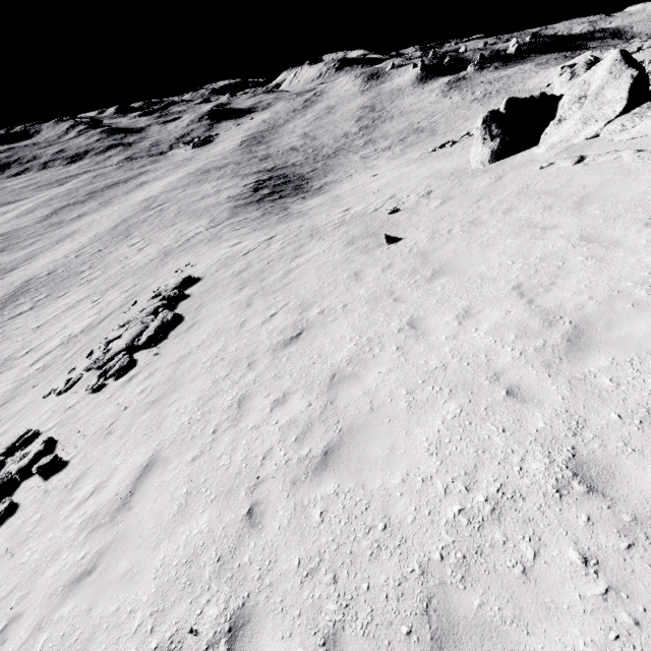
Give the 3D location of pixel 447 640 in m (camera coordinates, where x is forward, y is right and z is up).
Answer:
(2.92, 1.09, -2.82)

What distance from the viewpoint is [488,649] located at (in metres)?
2.78

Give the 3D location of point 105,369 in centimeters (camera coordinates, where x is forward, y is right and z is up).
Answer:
(1223, -827, -166)

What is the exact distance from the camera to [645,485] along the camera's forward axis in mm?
3221

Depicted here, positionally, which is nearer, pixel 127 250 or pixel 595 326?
pixel 595 326

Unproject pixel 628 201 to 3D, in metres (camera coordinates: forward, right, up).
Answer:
(7.66, 7.12, 2.91)

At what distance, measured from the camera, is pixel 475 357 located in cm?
562

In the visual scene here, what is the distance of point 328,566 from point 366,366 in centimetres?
355

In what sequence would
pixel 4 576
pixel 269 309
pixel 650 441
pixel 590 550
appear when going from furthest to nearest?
pixel 269 309, pixel 4 576, pixel 650 441, pixel 590 550

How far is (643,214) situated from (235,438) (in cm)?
975

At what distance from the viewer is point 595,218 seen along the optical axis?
7.72 metres

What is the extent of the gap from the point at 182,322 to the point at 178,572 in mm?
10341

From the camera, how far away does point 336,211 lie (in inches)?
898

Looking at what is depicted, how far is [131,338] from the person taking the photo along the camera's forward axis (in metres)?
13.3

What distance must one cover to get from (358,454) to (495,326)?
3.48 metres

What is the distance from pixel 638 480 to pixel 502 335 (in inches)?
113

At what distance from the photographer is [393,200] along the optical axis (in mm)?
18953

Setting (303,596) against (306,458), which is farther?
(306,458)

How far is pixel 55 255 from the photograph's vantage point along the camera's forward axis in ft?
136

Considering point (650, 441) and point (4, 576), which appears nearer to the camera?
point (650, 441)

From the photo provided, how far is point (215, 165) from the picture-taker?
70688 millimetres

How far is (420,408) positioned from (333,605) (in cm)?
280

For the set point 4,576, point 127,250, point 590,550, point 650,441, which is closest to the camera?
point 590,550
